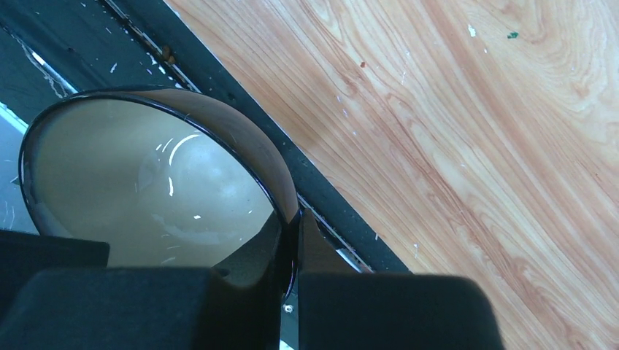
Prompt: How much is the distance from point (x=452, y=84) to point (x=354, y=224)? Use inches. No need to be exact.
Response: approx. 5 in

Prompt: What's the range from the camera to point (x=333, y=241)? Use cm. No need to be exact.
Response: approx. 27 cm

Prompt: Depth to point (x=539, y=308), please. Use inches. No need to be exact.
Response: approx. 11 in

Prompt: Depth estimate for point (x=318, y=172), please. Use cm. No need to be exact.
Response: approx. 25 cm

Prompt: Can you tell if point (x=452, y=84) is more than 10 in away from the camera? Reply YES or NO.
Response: NO

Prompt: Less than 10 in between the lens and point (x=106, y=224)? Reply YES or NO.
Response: YES

